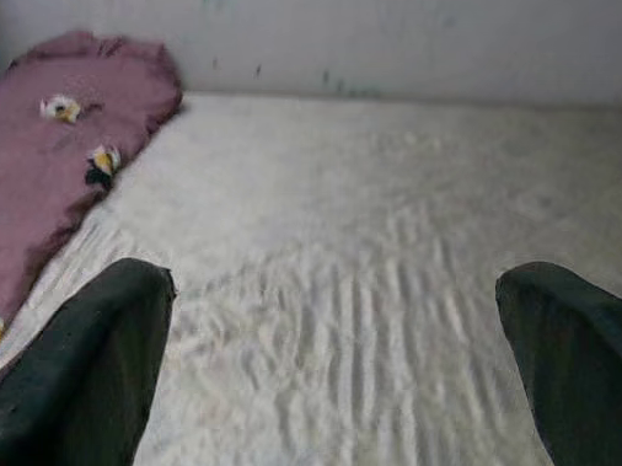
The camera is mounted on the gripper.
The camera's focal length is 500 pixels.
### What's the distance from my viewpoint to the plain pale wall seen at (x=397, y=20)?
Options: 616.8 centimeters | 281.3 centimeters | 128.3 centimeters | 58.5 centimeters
128.3 centimeters

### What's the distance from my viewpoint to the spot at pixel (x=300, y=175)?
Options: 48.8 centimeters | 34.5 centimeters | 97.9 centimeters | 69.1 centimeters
97.9 centimeters

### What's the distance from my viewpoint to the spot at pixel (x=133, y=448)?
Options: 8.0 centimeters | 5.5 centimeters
8.0 centimeters

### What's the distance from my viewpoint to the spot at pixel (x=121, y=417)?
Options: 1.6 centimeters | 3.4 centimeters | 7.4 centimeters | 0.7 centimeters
7.4 centimeters

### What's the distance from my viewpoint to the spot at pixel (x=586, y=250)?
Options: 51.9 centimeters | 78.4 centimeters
78.4 centimeters

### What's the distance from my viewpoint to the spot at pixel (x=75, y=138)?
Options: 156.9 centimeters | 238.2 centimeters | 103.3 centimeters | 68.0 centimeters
103.3 centimeters

